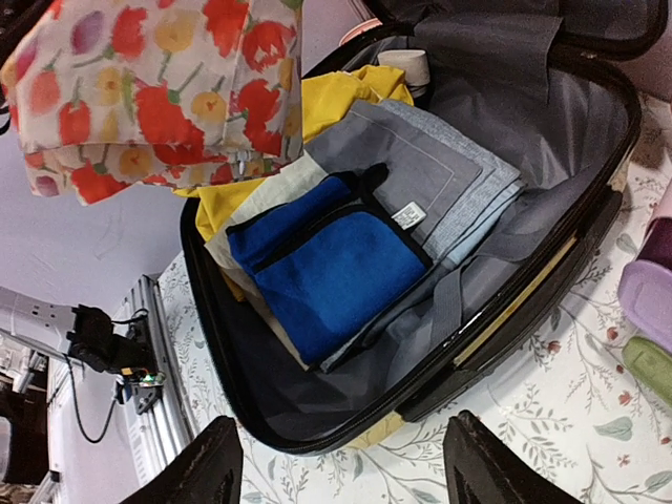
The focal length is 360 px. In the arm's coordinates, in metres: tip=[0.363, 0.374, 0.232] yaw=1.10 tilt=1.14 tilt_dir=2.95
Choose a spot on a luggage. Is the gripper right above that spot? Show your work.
Luggage: pixel (523, 81)
Where the gripper would land: (482, 447)
Offset right in the image ≈ 0.142 m
Offset up in the image ≈ 0.302 m
Image right, in the arm's axes = (cos(yaw), sin(yaw)) = (cos(1.10), sin(1.10)) = (0.454, 0.891)
Image up, in the arm's axes = (-sin(yaw), cos(yaw)) = (-0.891, 0.454)
Move = offset right × image right + offset up × image up = 0.142 × (0.454, 0.891) + 0.302 × (-0.891, 0.454) = (-0.205, 0.264) m
Goal = tip + move = (0.363, 0.374) + (-0.205, 0.264) = (0.158, 0.638) m
Distance to move = √((-0.205)² + 0.264²) = 0.334 m
Lined up (within 0.02 m)? 0.334 ≥ 0.02, so no
